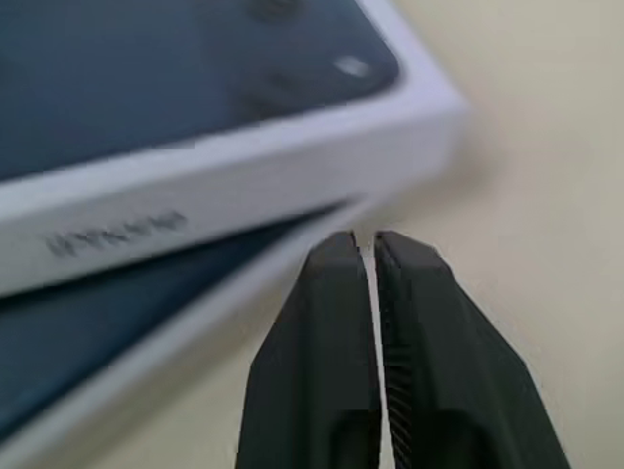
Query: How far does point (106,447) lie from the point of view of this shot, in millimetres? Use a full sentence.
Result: The distance between the lens and point (106,447) is 119 millimetres.
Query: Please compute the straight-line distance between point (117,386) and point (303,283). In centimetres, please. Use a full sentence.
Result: The 3D distance between point (117,386) and point (303,283) comes to 5.9 centimetres.
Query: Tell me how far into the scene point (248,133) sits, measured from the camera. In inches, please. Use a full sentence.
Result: Point (248,133) appears at a camera distance of 4.5 inches.
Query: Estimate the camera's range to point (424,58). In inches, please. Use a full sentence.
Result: Seen from the camera, point (424,58) lies at a depth of 5.3 inches.
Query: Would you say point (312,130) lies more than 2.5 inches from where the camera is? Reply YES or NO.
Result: YES
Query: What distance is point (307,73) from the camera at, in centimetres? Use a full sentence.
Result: Point (307,73) lies at roughly 12.2 centimetres from the camera.
